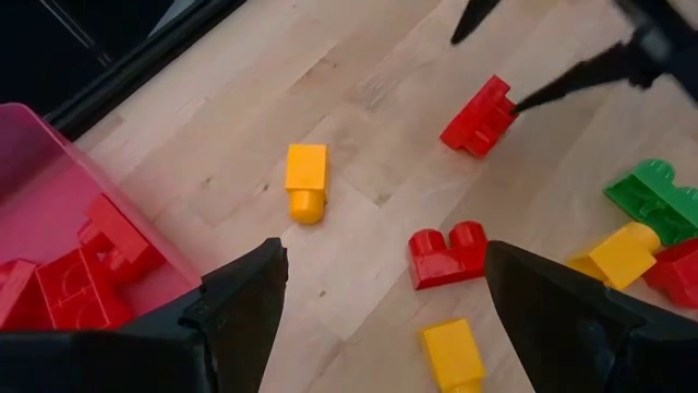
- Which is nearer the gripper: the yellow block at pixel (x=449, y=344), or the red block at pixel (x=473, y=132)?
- the yellow block
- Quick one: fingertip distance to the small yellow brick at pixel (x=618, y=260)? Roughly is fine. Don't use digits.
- twenty-three centimetres
